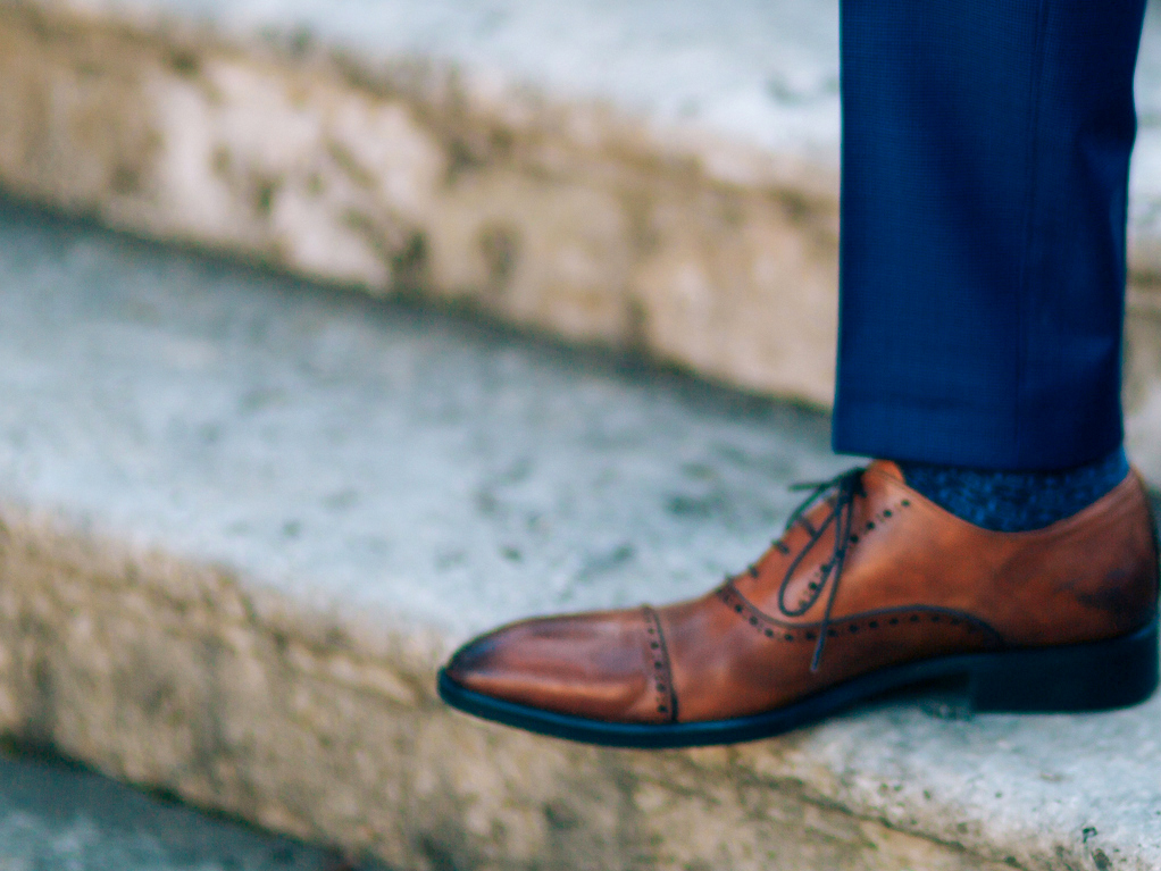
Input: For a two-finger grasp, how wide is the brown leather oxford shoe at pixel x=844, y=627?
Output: 0.3 ft
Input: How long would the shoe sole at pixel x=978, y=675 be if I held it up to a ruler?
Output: 1.0 ft
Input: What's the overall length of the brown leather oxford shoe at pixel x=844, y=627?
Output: 1.0 ft
